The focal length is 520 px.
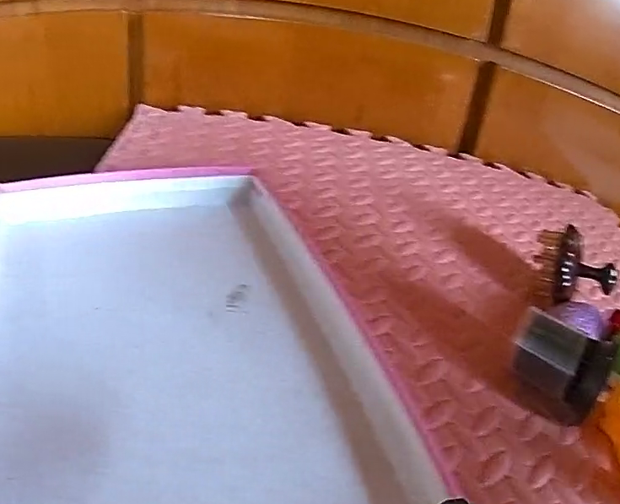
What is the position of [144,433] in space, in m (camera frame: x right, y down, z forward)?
(-0.071, 0.079, 0.208)

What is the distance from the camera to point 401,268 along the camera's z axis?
1.205ft

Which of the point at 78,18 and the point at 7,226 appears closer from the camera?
the point at 7,226

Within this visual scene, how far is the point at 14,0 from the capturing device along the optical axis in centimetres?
46.3

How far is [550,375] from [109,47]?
0.514 m

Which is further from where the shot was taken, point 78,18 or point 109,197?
point 78,18

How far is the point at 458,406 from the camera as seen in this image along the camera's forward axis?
0.884 feet

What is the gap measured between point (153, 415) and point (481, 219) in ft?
1.156

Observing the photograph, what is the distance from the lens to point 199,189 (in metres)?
0.365

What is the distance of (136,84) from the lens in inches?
21.07

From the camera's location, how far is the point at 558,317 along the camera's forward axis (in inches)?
12.47

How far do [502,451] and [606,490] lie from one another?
0.246ft

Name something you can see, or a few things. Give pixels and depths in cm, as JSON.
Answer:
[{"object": "black brush", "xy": [569, 263], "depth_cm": 34.5}, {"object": "dark cylinder", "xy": [555, 369], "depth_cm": 27.1}, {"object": "pink foam mat", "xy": [382, 266], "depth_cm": 36.4}]

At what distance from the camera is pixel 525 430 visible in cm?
26.5

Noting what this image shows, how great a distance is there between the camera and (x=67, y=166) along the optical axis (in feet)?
1.537

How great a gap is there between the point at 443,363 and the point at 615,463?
0.130 m

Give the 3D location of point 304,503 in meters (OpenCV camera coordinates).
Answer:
(0.001, 0.103, 0.198)

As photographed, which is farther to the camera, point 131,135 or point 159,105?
point 159,105
